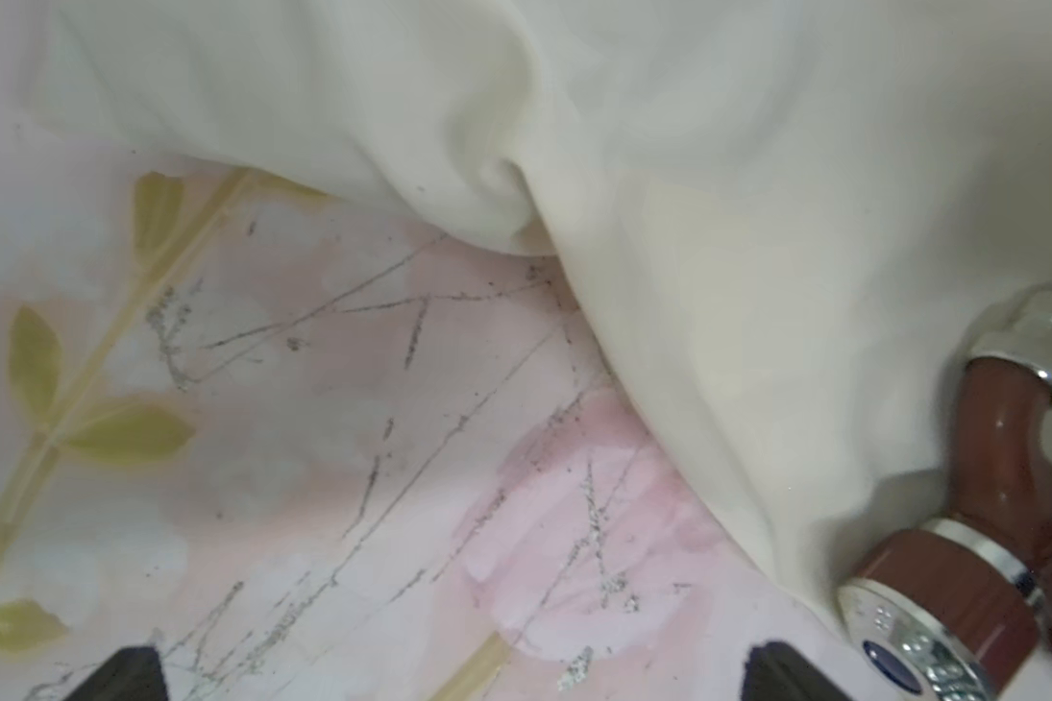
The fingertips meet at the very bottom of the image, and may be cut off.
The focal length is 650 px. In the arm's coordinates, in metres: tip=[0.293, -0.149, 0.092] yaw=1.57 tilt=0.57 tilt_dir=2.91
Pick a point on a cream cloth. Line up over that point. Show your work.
Cream cloth: at (801, 36)
Spot straight below the gripper: (411, 544)
Error right in the image ≈ 0.085 m
Error up in the image ≈ 0.114 m
Image right, in the arm's axes = (cos(yaw), sin(yaw)) = (cos(1.57), sin(1.57)) = (0.001, 1.000)
Image up, in the arm's axes = (-sin(yaw), cos(yaw)) = (-1.000, 0.001)
Move = error right * image right + error up * image up = 0.085 * (0.001, 1.000) + 0.114 * (-1.000, 0.001) = (-0.114, 0.085) m
Target = tip + move = (0.293, -0.149) + (-0.114, 0.085) = (0.179, -0.064) m
Distance to move = sqrt((-0.114)^2 + 0.085^2) = 0.142 m
Already lined up (within 0.02 m)? 0.142 >= 0.02, so no
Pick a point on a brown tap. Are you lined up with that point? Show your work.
Brown tap: at (993, 576)
Spot straight below the gripper: (411, 544)
Error right in the image ≈ 0.144 m
Error up in the image ≈ -0.006 m
Image right, in the arm's axes = (cos(yaw), sin(yaw)) = (cos(1.57), sin(1.57)) = (0.001, 1.000)
Image up, in the arm's axes = (-sin(yaw), cos(yaw)) = (-1.000, 0.001)
Move = error right * image right + error up * image up = 0.144 * (0.001, 1.000) + (-0.006) * (-1.000, 0.001) = (0.006, 0.144) m
Target = tip + move = (0.293, -0.149) + (0.006, 0.144) = (0.299, -0.005) m
Distance to move = sqrt(0.006^2 + 0.144^2) = 0.144 m
Lined up (within 0.02 m)? 0.144 >= 0.02, so no
